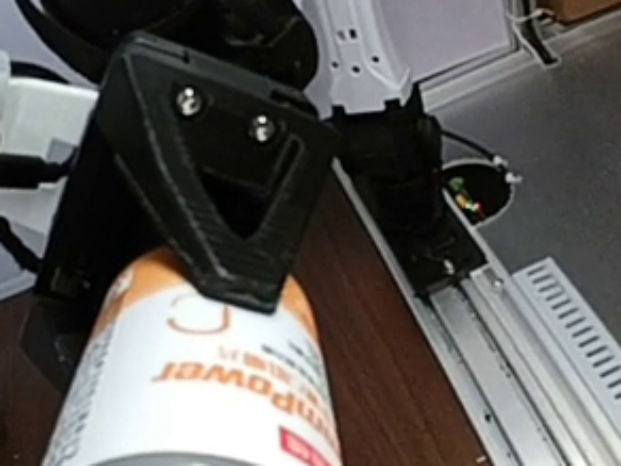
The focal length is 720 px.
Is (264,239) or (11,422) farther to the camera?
(11,422)

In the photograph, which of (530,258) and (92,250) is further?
(530,258)

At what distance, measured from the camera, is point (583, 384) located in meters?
0.50

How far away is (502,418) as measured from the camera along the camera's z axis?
50.7 cm

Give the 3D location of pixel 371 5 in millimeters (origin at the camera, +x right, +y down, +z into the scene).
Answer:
(49, -171, 525)

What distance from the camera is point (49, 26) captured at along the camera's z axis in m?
0.25

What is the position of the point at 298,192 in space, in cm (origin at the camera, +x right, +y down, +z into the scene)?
(-0.3, -1.0, 17.6)

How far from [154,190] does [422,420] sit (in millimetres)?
420

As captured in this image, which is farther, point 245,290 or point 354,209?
point 354,209

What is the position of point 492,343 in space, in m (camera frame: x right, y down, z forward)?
(0.147, 0.089, 0.562)

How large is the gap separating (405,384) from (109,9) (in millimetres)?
396

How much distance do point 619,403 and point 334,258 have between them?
0.31 metres

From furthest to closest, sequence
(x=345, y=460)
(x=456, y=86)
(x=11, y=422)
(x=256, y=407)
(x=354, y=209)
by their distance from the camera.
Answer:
(x=456, y=86), (x=354, y=209), (x=11, y=422), (x=345, y=460), (x=256, y=407)

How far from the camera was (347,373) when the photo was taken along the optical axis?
0.58 metres

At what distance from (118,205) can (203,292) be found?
0.07 metres

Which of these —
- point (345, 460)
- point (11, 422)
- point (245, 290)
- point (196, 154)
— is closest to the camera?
point (245, 290)

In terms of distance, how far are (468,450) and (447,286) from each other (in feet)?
0.53

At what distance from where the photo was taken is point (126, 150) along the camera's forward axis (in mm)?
166

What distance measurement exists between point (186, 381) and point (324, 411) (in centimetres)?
2.8

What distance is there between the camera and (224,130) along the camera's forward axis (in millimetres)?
180

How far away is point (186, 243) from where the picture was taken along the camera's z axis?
0.471 feet

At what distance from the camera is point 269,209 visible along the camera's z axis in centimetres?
16.6

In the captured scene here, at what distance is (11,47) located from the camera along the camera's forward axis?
695 millimetres
